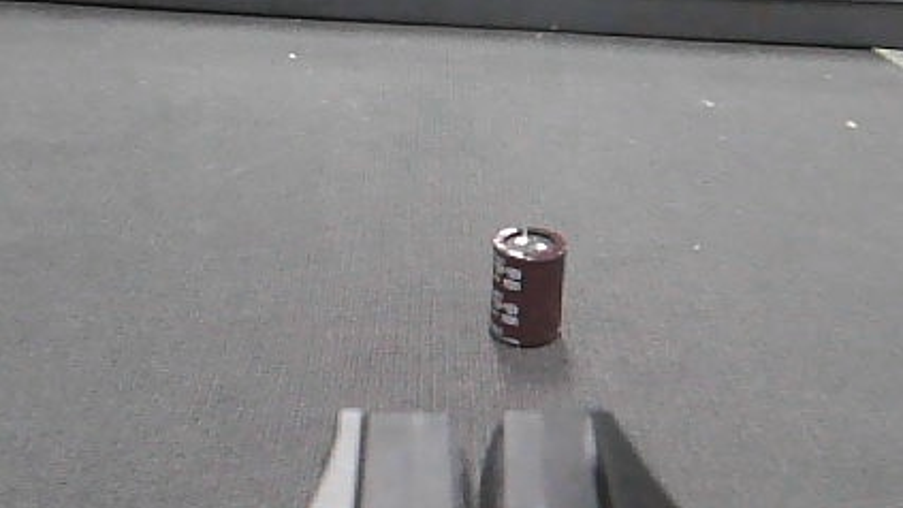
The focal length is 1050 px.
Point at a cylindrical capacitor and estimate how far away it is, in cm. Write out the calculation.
Location: (530, 252)
Opposite edges: (526, 347), (531, 227)
Span in the image = sqrt((531 - 526)**2 + (347 - 227)**2) = 120 px
Real span ~ 4.9 cm
Depth = focal length * real span / span in the image = 1050 * 4.9 / 120 = 42.9 cm
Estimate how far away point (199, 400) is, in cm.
39.0
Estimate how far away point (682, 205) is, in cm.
57.9
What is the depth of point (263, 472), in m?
0.355
